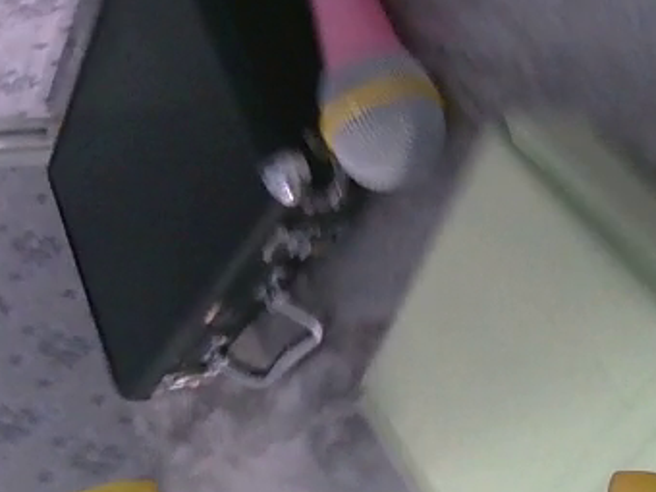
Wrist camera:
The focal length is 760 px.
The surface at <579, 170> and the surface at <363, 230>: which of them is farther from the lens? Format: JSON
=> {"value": "surface at <363, 230>"}
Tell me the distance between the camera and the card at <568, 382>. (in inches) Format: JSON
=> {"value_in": 9.2}
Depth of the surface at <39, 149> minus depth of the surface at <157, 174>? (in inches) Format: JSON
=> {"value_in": 16.7}
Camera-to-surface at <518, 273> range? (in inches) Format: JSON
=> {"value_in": 9.6}
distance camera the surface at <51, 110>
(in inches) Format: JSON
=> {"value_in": 32.5}
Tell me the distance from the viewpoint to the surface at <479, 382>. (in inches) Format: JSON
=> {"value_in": 10.5}
